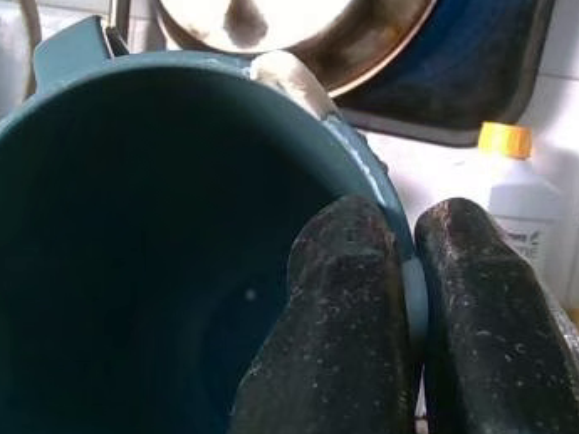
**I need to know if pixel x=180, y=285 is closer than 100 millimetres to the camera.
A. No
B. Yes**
A

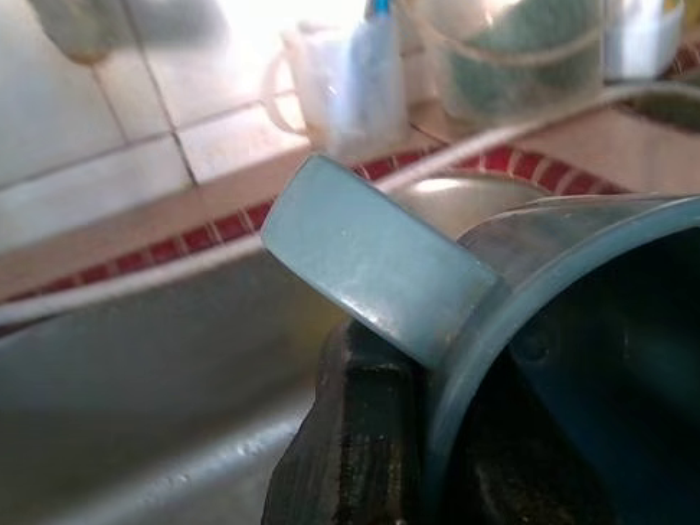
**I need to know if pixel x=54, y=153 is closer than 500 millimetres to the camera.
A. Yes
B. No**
A

